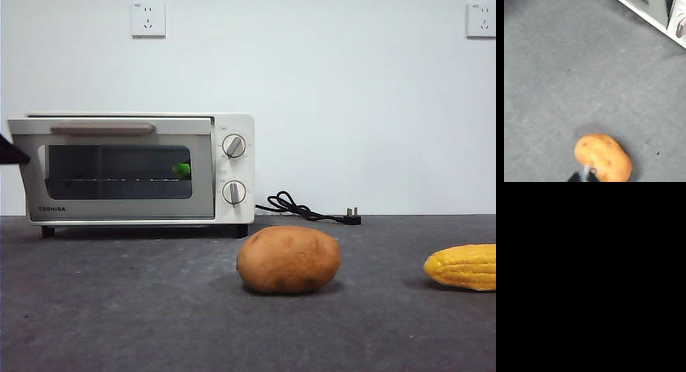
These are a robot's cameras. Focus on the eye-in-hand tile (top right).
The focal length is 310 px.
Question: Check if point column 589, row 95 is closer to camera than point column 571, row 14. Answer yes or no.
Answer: yes

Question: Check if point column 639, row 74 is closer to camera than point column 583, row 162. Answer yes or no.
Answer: no

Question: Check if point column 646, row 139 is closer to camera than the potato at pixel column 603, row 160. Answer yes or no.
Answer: no

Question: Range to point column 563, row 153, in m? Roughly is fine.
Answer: 0.49

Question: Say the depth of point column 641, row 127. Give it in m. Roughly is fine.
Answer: 0.51

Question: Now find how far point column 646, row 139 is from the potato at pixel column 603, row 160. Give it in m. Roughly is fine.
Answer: 0.10

